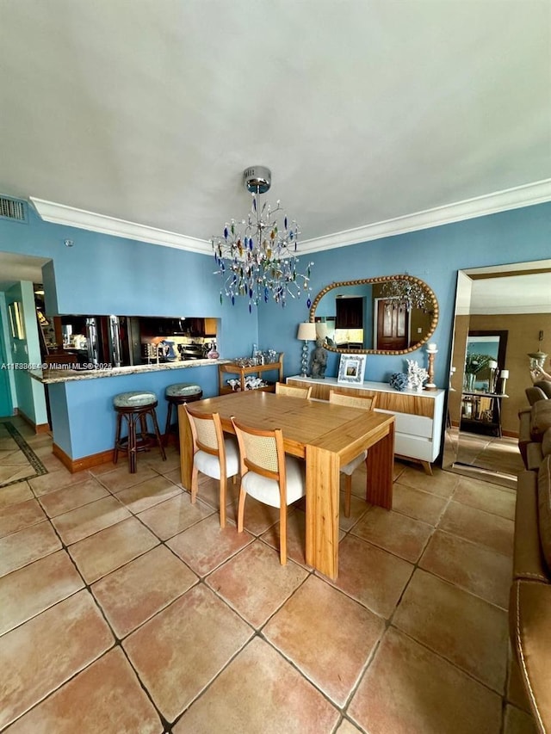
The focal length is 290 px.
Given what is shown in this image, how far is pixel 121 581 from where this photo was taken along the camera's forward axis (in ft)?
5.39

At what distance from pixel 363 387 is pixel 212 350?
85.6 inches

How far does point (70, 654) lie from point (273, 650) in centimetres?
90

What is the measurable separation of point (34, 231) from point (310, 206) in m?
2.49

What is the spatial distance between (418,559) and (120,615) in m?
1.71

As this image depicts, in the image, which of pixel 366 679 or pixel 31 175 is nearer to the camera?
pixel 366 679

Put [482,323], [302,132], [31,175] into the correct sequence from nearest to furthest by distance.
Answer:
1. [302,132]
2. [31,175]
3. [482,323]

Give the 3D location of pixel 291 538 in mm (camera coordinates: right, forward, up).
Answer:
(110, 1979, -1183)

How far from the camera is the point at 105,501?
2408 mm

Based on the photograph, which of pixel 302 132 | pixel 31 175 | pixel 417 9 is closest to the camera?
pixel 417 9

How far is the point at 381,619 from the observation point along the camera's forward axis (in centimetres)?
142

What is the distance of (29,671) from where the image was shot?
1206 mm

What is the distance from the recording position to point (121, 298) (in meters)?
3.12

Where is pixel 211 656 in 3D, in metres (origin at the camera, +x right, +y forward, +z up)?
(-0.28, 1.26, -1.27)

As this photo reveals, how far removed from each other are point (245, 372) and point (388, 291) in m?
1.99

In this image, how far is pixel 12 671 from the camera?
121cm

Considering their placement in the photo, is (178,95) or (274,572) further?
(274,572)

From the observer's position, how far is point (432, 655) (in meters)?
1.26

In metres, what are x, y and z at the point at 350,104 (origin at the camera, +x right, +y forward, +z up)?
(0.39, 1.47, 1.35)

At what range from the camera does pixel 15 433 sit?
3982 millimetres

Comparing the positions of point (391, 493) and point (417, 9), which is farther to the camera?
point (391, 493)

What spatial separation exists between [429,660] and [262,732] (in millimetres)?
749

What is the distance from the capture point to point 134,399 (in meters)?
2.94
